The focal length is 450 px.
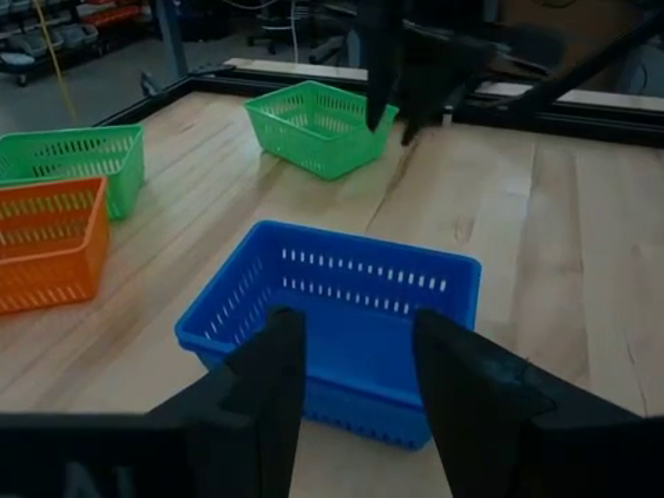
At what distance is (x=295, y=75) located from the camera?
799mm

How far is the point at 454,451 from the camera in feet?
0.268

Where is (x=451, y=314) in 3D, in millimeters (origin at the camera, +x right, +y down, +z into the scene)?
(77, 43, 291)

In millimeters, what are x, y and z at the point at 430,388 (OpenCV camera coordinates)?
(20, 29, 92)

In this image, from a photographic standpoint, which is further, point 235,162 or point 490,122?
point 490,122

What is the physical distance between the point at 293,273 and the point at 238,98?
489mm

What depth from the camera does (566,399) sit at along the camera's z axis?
0.064m

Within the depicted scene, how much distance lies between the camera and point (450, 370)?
3.24 inches

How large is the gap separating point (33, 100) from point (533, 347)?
367.3cm

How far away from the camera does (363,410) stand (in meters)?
0.234

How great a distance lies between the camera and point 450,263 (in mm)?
291

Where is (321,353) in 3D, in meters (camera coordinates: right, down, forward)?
(-0.007, 0.072, 0.307)

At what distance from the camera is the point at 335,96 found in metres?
0.599

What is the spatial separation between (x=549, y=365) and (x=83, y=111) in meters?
3.305

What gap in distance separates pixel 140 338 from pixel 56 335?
64mm

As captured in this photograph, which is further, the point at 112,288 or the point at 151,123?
the point at 151,123

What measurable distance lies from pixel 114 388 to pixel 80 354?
4.4 centimetres

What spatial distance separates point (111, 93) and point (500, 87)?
3.207 m

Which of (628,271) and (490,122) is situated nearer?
(628,271)

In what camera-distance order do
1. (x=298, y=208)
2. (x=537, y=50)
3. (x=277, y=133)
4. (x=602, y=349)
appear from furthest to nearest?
(x=277, y=133) → (x=298, y=208) → (x=602, y=349) → (x=537, y=50)

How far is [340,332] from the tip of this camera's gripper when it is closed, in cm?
21.6

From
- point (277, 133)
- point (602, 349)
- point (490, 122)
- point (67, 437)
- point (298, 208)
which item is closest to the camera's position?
point (67, 437)

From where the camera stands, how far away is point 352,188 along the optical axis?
0.499 metres

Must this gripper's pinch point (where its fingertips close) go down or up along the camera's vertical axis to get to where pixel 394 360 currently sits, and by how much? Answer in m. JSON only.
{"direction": "down", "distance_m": 0.055}

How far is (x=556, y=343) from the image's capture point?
0.324 metres

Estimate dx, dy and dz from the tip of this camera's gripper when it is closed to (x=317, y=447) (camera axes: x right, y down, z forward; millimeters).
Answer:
(-17, 95, 150)

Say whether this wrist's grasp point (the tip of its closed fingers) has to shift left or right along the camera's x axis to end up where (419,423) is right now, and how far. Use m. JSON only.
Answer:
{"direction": "right", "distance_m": 0.036}
